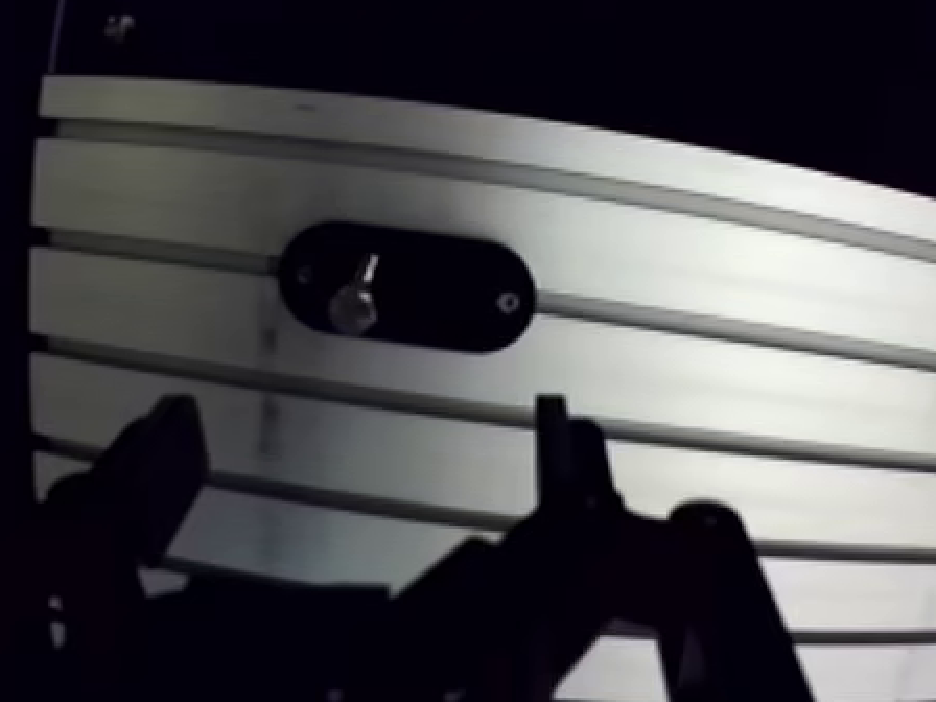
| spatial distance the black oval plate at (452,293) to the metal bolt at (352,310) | 5.3 cm |
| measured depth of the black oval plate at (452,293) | 31.7 cm |
